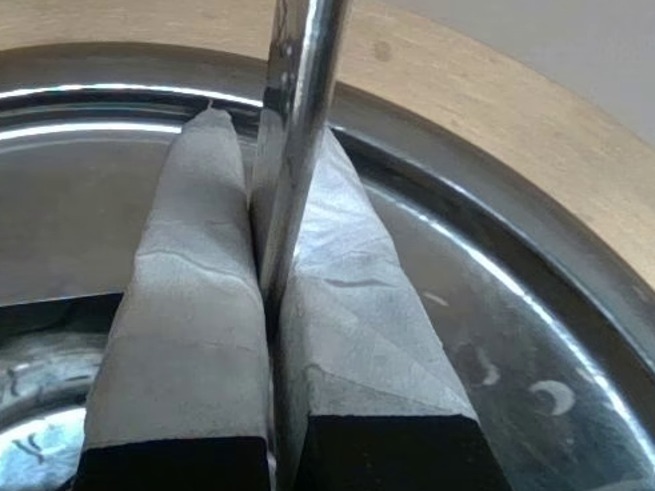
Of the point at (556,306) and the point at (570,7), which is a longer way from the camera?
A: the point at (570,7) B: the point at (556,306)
A: the point at (570,7)
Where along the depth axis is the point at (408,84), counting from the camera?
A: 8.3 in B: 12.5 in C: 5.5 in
A: 8.3 in
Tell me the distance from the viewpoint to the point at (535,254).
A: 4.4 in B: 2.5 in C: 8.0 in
C: 8.0 in
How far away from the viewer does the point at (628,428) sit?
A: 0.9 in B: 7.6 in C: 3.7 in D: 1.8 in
B: 7.6 in
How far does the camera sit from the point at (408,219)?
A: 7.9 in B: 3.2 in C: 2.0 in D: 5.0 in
A: 7.9 in
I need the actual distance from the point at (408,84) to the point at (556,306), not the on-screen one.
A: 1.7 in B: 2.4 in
B: 2.4 in
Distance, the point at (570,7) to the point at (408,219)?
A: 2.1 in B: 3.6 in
B: 3.6 in
